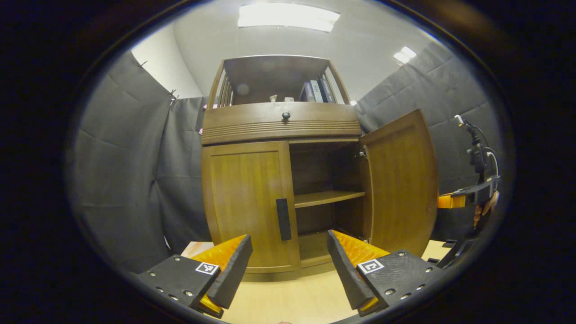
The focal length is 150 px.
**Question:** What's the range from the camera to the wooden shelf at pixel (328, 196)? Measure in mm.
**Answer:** I'd say 515 millimeters.

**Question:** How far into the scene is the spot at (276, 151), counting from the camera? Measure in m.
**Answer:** It's roughly 0.444 meters from the lens.

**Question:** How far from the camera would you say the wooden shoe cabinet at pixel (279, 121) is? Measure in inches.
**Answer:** 18.3 inches.

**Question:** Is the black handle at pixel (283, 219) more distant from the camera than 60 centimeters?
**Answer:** Nope

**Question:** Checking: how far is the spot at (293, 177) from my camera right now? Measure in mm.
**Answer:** I'd say 762 millimeters.

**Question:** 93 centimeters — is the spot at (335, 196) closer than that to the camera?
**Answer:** Yep

